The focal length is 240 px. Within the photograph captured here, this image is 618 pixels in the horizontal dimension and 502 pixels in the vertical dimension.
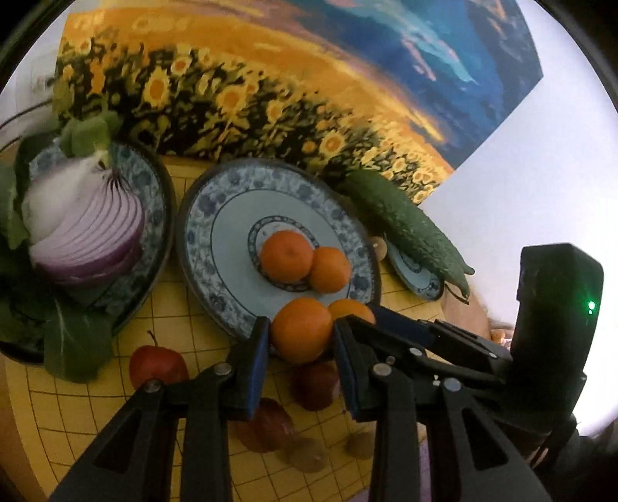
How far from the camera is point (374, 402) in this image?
2.59 inches

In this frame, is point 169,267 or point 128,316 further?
point 169,267

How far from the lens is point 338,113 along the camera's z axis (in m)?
0.186

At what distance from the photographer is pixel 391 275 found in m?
0.257

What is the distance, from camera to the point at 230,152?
0.194 meters

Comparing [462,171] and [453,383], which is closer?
[453,383]

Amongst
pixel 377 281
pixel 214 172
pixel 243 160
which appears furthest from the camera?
pixel 377 281

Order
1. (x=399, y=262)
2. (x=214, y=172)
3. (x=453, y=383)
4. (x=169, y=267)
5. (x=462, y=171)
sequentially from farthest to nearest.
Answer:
(x=462, y=171) → (x=399, y=262) → (x=214, y=172) → (x=169, y=267) → (x=453, y=383)

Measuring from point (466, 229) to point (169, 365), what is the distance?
1.570ft

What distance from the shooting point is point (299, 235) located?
15.8 centimetres

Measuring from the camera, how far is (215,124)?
16.4cm

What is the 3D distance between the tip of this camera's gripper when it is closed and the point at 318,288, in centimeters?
4.5

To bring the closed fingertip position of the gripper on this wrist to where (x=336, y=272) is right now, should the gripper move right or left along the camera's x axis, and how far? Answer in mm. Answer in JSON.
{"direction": "right", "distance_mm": 27}

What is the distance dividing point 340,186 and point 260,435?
10.38 inches

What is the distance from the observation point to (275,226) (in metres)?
0.190

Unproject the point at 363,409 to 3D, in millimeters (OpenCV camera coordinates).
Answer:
(21, 47, 64)

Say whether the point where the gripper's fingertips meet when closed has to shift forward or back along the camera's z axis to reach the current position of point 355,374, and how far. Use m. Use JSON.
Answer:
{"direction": "back", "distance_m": 0.053}

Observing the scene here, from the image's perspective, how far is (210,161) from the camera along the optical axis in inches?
7.67

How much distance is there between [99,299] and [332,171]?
246mm

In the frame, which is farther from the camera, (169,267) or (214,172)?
(214,172)

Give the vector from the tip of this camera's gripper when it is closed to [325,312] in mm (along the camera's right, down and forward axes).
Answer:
(13, -10, -14)

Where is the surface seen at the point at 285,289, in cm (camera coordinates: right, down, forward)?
(-0.9, 1.9, 16.9)

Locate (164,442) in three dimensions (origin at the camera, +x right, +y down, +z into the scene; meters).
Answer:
(-0.042, 0.056, 0.049)

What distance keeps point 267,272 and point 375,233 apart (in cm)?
15.3

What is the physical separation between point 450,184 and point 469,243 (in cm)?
13.2

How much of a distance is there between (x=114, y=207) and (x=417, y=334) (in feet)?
0.634

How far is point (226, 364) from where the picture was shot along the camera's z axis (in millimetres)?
80
